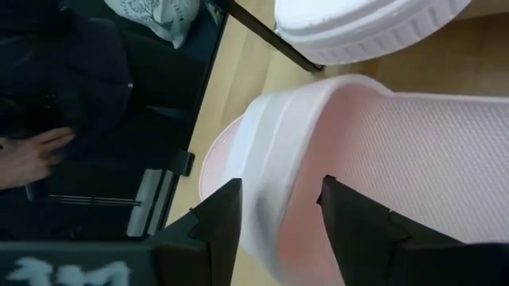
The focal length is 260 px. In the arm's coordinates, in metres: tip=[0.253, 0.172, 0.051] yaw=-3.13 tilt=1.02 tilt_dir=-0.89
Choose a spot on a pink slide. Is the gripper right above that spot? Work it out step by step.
Pink slide: at (412, 147)
Spot straight below the gripper: (281, 188)
Gap right in the image ≈ 0.044 m
Gap up in the image ≈ 0.015 m
Image right, in the arm's axes = (cos(yaw), sin(yaw)) = (cos(-3.13), sin(-3.13)) = (-1.000, -0.012)
Image up, in the arm's axes = (-sin(yaw), cos(yaw)) = (0.012, -1.000)
Move = gap right × image right + gap up × image up = 0.044 × (-1.000, -0.012) + 0.015 × (0.012, -1.000) = (-0.044, -0.016) m
Goal = tip + move = (0.253, 0.172) + (-0.044, -0.016) = (0.209, 0.156) m
Distance to move = √((-0.044)² + (-0.016)²) = 0.047 m
Lined up (within 0.02 m)? 0.047 ≥ 0.02, so no
